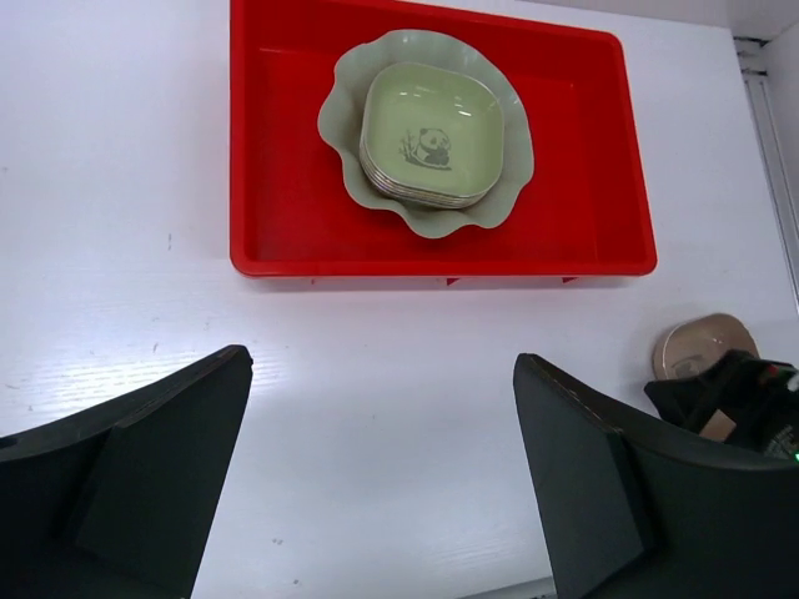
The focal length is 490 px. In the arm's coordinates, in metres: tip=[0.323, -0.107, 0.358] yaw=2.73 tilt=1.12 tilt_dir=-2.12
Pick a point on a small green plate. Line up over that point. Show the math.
Small green plate: at (433, 125)
Spot straight below the gripper: (296, 396)
Gap right in the image ≈ 0.128 m
Gap up in the image ≈ 0.287 m
Image right, in the arm's axes = (cos(yaw), sin(yaw)) = (cos(2.73), sin(2.73)) = (-0.916, 0.400)
Image up, in the arm's axes = (-sin(yaw), cos(yaw)) = (-0.400, -0.916)
Move = gap right × image right + gap up × image up = 0.128 × (-0.916, 0.400) + 0.287 × (-0.400, -0.916) = (-0.232, -0.212) m
Target = tip + move = (0.323, -0.107) + (-0.232, -0.212) = (0.091, -0.319) m
Length of the move = √((-0.232)² + (-0.212)²) = 0.314 m
Already lined up (within 0.02 m)? 0.314 ≥ 0.02, so no
